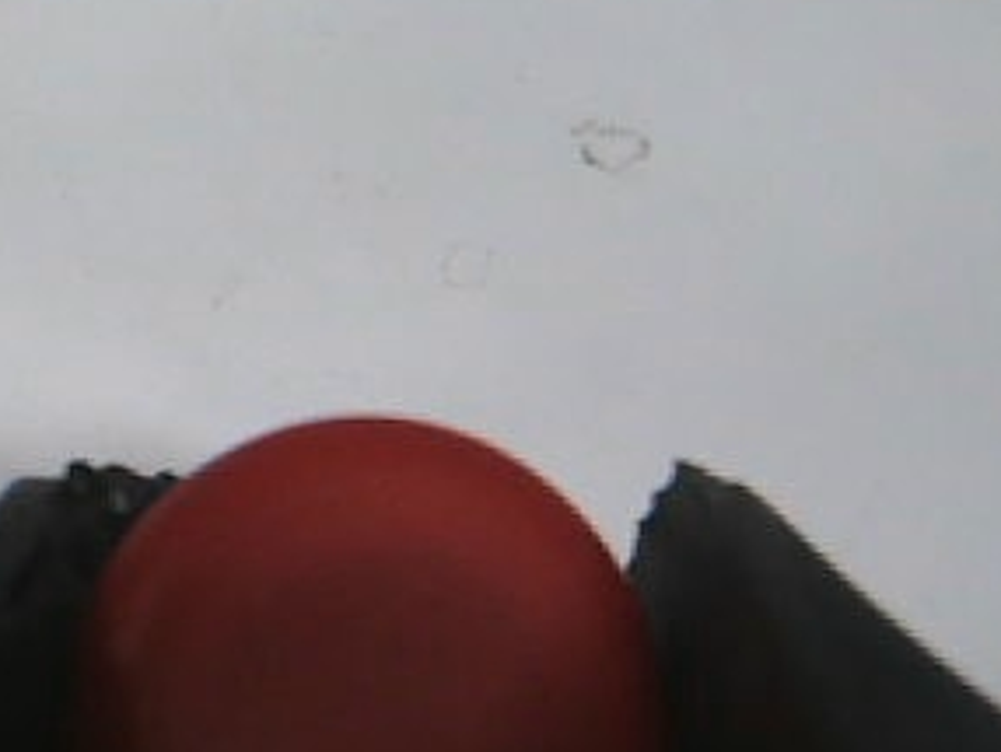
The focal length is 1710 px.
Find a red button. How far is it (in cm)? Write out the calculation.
Pixel: (369, 718)
Endpoints: (75, 748), (656, 748)
Apparent size = 656 - 75 = 581 px
Real size ≈ 3.6 cm
Distance from the camera = focal length × real size / apparent size = 1710 × 3.6 / 581 = 10.6 cm
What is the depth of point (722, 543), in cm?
11.0
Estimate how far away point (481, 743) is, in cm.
10.3
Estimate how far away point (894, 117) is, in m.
0.21
